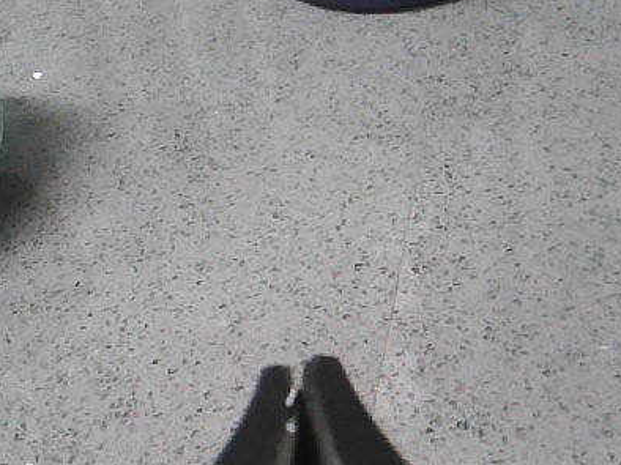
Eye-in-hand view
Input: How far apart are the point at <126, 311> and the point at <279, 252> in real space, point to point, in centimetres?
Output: Approximately 6.3 cm.
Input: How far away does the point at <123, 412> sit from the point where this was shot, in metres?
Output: Depth: 0.266 m.
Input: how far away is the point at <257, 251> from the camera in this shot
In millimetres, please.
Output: That's 310 mm.
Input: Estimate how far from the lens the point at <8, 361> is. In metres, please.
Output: The camera is 0.287 m from the point at <8, 361>.
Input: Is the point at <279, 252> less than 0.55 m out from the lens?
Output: Yes
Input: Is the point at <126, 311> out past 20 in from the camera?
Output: No
